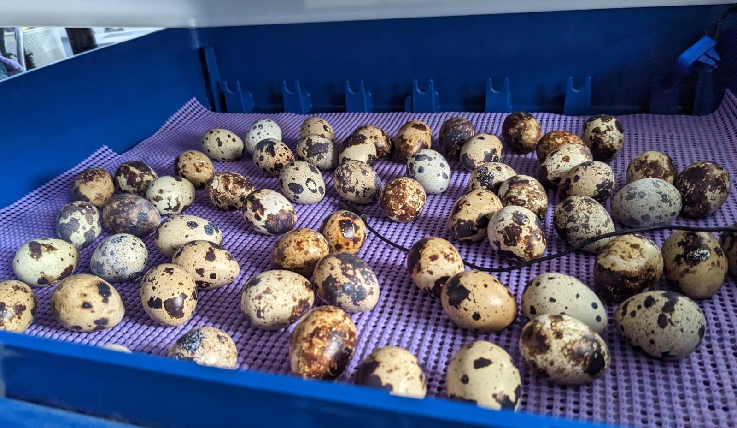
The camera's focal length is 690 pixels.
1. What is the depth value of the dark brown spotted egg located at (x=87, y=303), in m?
0.279
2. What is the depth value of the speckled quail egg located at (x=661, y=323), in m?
0.248
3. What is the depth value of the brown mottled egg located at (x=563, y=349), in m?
0.240
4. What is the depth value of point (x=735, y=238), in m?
0.285
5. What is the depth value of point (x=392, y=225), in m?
0.352
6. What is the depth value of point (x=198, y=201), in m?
0.388
